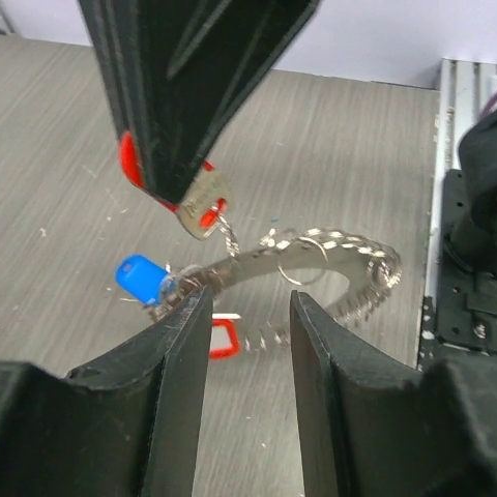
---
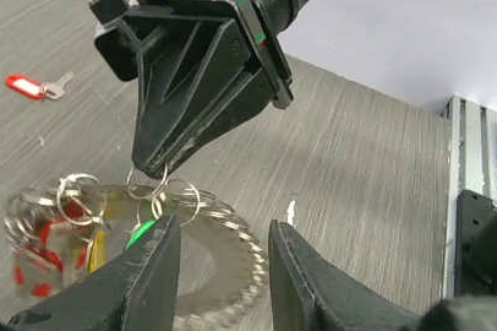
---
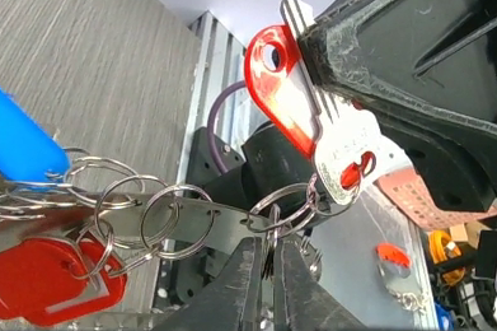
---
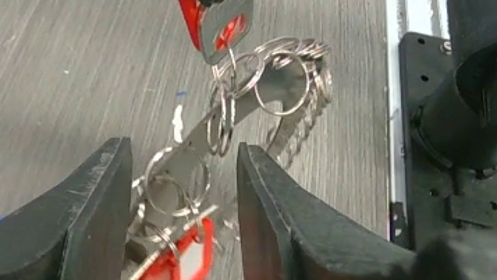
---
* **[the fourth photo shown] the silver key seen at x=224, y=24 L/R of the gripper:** right
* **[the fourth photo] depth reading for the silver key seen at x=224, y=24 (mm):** 143
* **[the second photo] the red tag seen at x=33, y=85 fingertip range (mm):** 426
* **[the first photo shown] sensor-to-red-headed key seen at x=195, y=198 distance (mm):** 141
